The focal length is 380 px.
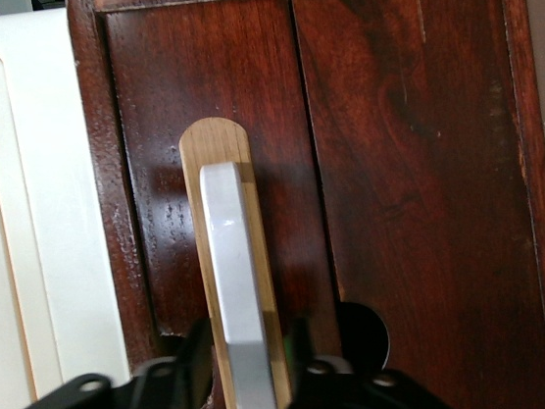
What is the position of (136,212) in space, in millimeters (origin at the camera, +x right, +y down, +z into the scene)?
(-57, 3, 159)

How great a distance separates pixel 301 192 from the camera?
0.161 metres

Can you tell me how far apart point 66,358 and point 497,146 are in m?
0.210

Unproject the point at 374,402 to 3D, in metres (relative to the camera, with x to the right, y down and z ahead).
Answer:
(0.028, 0.054, 0.104)

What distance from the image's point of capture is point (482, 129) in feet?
0.547

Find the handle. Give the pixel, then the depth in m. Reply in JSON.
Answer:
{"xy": [235, 290], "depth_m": 0.132}

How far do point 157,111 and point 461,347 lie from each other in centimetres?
16.9

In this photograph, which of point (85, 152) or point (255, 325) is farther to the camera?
point (85, 152)

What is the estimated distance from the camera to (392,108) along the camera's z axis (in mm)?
162

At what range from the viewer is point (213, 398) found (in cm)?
16.8

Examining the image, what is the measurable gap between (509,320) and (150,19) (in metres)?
0.205

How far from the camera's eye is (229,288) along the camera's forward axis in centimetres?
13.2

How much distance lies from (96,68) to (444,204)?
0.517ft

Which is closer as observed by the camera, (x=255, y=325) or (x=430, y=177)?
(x=255, y=325)

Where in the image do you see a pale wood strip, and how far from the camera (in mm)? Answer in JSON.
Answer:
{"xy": [215, 143], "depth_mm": 154}

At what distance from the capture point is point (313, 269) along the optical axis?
0.164 meters

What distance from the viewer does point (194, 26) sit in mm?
154

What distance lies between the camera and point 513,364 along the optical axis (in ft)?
0.577
